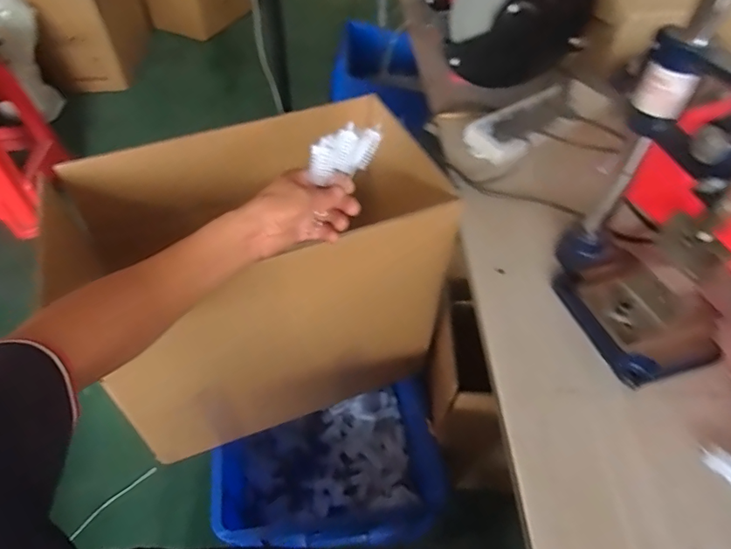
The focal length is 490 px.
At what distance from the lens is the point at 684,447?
1.634 feet

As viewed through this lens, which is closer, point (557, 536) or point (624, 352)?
point (557, 536)

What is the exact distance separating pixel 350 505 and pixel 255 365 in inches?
17.90

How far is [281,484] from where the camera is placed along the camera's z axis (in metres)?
1.109

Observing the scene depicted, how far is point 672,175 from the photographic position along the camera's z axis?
0.627 m

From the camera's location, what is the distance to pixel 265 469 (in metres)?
1.130

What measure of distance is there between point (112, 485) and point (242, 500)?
0.395 meters

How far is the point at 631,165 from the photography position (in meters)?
0.534

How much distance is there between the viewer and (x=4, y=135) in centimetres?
178.0

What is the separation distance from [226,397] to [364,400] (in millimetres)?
423

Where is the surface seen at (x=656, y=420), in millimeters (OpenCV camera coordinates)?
(285, 144, 516)

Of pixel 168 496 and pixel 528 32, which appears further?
pixel 168 496

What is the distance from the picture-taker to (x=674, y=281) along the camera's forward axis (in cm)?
54.3

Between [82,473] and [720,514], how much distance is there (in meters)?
1.308

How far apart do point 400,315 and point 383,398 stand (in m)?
0.426

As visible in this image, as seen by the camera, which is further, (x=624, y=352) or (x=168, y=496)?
(x=168, y=496)

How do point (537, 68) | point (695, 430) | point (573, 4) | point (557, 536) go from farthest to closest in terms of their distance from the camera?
point (537, 68)
point (573, 4)
point (695, 430)
point (557, 536)

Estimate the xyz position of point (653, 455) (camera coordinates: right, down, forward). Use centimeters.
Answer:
(27.1, 17.1, 49.4)

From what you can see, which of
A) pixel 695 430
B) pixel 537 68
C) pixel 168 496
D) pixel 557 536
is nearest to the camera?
pixel 557 536

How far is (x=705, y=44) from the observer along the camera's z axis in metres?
0.436

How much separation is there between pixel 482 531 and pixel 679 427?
0.301 metres

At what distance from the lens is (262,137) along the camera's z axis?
0.824 m

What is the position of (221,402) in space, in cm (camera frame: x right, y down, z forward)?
(-24.7, 21.9, 81.9)
